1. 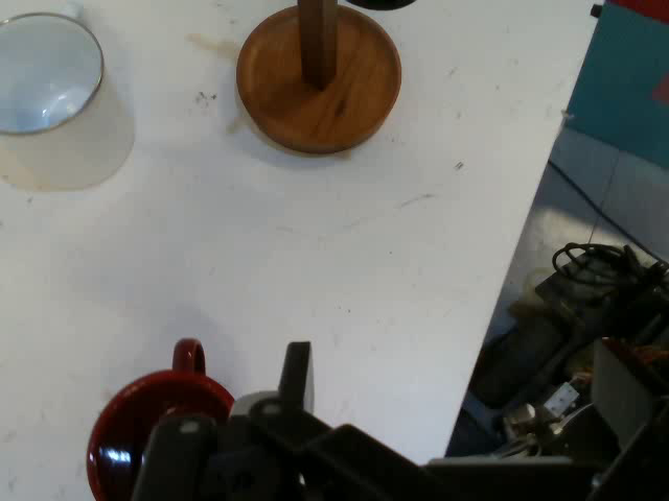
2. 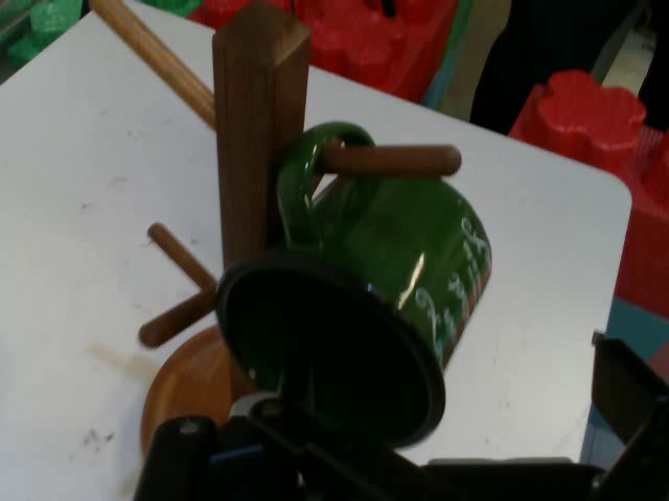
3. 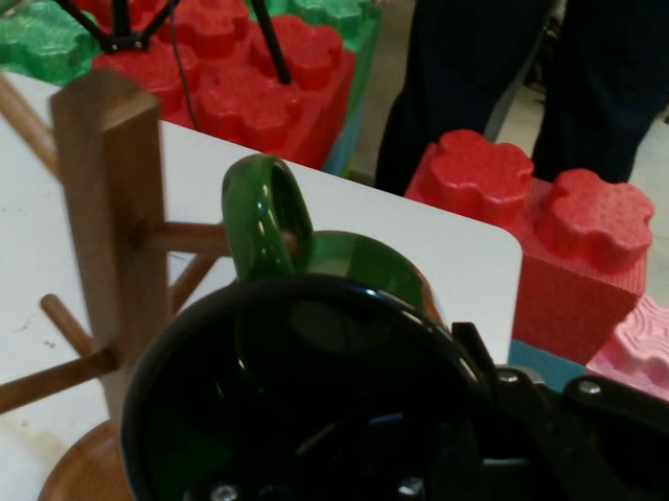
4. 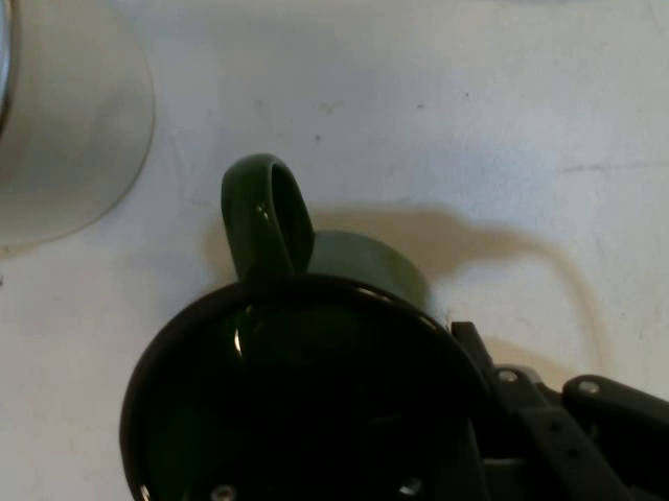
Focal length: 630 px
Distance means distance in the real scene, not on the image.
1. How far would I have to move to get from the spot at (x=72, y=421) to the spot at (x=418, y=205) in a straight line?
6.1 inches
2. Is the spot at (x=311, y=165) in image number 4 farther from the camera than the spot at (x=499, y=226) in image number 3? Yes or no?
no
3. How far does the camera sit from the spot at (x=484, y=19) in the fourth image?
8.8 inches
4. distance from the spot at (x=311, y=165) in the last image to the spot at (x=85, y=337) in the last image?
4.3 inches
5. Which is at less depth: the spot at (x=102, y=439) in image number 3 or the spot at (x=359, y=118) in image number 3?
the spot at (x=102, y=439) in image number 3
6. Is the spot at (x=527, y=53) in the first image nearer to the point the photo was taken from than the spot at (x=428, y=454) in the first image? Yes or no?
no
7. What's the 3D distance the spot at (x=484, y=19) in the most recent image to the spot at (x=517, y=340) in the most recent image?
4.5 inches
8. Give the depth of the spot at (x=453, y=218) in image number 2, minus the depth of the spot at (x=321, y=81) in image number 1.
-12.6 inches
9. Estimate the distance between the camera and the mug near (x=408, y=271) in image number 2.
8.3 inches
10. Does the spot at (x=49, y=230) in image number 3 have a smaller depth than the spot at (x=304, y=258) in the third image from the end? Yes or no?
no
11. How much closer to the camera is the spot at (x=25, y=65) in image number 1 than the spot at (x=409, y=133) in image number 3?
18.3 inches
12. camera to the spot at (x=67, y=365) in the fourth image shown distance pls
9.6 inches
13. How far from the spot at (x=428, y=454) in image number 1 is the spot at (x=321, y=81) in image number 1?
12.7 inches
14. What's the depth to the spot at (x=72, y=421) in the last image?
9.6 inches
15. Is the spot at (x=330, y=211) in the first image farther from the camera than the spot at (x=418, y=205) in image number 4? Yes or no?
yes
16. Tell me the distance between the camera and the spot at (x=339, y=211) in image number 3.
24.5 inches
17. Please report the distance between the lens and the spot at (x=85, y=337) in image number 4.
9.5 inches
